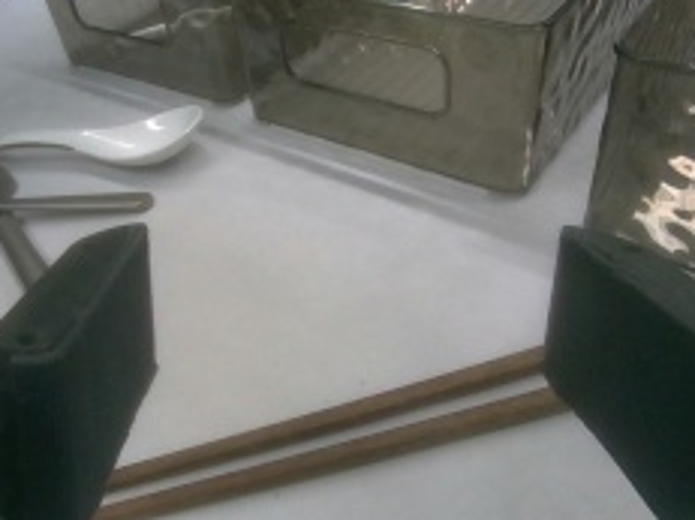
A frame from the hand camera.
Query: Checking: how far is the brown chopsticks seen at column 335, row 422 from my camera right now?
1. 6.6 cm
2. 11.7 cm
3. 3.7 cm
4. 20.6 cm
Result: 4. 20.6 cm
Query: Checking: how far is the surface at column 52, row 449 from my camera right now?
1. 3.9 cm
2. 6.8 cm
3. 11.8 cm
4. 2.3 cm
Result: 2. 6.8 cm
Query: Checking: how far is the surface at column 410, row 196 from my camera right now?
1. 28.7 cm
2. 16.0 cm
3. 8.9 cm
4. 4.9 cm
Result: 1. 28.7 cm
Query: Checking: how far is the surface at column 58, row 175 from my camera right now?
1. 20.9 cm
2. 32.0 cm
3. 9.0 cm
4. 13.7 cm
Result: 2. 32.0 cm
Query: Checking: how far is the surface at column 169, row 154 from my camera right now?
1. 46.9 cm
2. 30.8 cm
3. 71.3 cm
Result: 2. 30.8 cm
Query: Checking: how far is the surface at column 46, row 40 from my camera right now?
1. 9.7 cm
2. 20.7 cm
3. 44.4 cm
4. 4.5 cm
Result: 3. 44.4 cm
